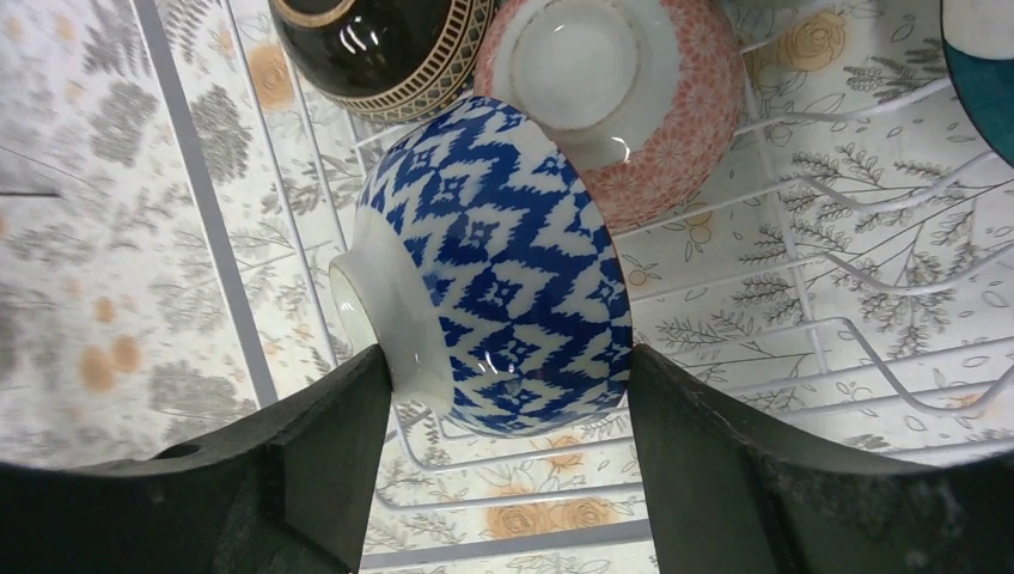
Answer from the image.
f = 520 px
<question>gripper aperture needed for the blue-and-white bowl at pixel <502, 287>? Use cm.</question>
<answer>Around 7 cm across.</answer>
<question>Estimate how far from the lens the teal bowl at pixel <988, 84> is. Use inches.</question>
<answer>I'd say 6 in.</answer>
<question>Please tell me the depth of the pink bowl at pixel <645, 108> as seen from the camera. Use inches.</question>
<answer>Roughly 7 in from the viewpoint.</answer>
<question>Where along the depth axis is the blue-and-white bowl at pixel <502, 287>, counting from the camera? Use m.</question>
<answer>0.12 m, roughly.</answer>
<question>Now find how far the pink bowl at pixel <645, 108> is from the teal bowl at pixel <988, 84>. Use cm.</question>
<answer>They're about 9 cm apart.</answer>
